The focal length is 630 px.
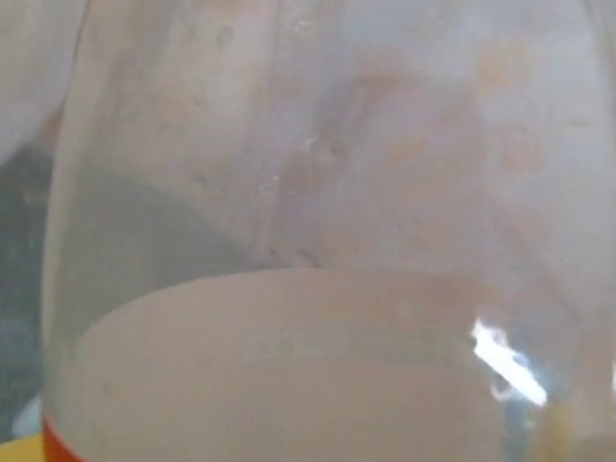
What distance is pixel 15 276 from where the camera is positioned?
1.578 ft

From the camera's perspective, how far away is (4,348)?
1.464 feet

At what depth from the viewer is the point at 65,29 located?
257 millimetres

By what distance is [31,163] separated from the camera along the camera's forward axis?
1.802 ft

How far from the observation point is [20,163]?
0.55m

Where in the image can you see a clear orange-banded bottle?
(364,218)
